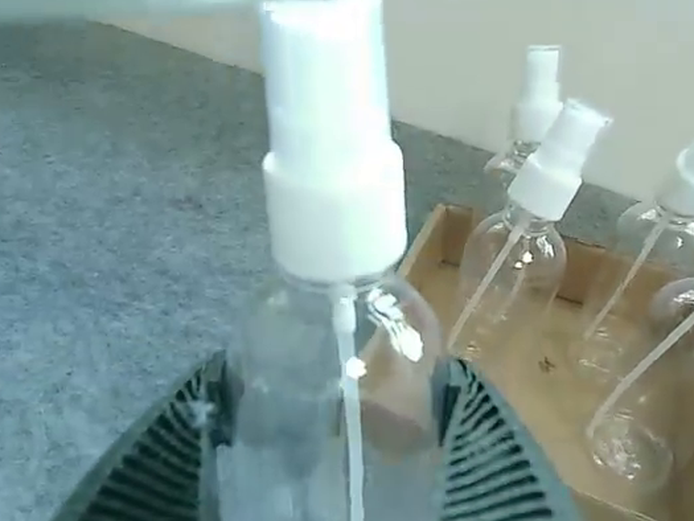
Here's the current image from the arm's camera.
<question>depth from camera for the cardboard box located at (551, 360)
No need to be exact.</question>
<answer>about 311 millimeters</answer>
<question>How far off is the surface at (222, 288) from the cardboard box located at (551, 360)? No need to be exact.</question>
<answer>about 182 millimeters</answer>
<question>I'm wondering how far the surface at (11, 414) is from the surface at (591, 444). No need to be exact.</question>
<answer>about 260 millimeters</answer>
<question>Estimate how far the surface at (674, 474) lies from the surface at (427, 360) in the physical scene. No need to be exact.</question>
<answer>about 212 millimeters</answer>
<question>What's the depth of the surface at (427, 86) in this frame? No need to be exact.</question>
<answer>about 487 millimeters</answer>
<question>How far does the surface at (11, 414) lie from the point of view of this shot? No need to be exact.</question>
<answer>about 265 millimeters</answer>
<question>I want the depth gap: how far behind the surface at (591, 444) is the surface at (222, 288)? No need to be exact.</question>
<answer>about 63 millimeters</answer>
